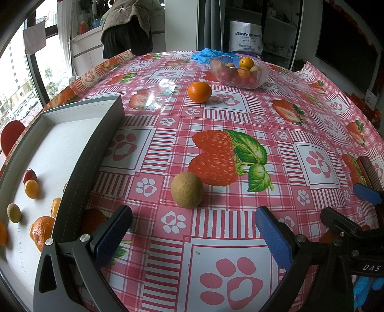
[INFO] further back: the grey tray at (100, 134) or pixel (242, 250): the grey tray at (100, 134)
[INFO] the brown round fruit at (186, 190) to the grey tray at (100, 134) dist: 0.11 m
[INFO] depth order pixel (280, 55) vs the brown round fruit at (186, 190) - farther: pixel (280, 55)
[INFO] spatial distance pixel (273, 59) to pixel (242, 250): 1.87 m
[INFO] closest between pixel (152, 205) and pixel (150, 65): pixel (152, 205)
